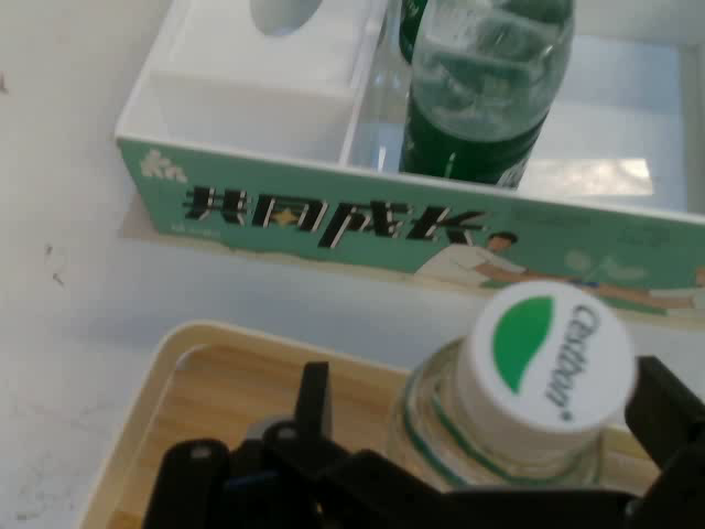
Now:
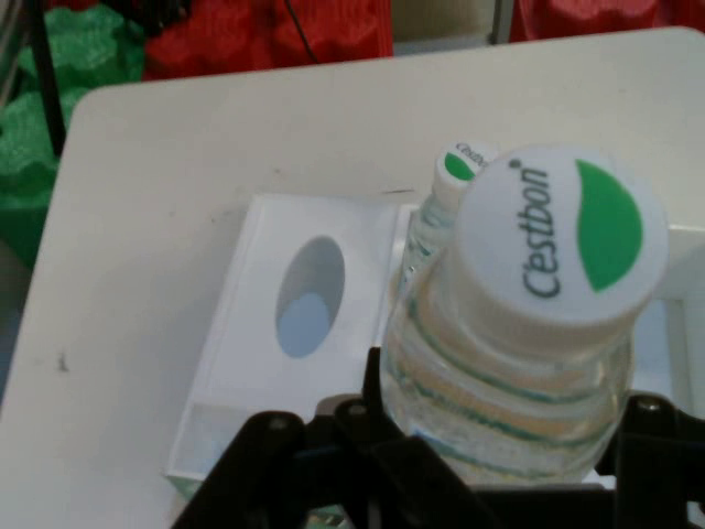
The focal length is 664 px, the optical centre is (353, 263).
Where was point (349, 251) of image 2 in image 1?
out of view
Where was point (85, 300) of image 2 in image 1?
[28, 23]
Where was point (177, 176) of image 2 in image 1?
out of view
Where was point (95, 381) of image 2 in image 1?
[36, 101]
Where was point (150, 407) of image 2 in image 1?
[100, 128]
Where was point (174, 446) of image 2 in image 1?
[126, 111]
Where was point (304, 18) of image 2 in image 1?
out of view
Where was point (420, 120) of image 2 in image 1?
out of view
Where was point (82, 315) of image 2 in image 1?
[23, 38]
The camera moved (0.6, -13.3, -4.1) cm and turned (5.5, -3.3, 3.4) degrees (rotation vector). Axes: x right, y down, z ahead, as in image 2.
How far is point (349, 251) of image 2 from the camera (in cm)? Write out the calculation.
Same point in image 1: out of view, so can't triangulate
Depth by eye ≈ 42.1 cm
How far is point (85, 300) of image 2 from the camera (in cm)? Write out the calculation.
Same point in image 1: (28, 23)
Lens distortion: small
Without the rotation = (28, 23) rotated by (-5.5, 3.3, -3.4) degrees = (71, 115)
Parallax in y = 115 - 300 = -185 px
Pixels from centre = 115 - 263 = -148 px
Depth = (focal length · move down - pixels from centre · move ahead) / parallax = (664 · (-13.3) - (-148) · (-4.1)) / (-185) = (-8831.2 - 606.8) / (-185) = -9438 / (-185) = 51.0 cm
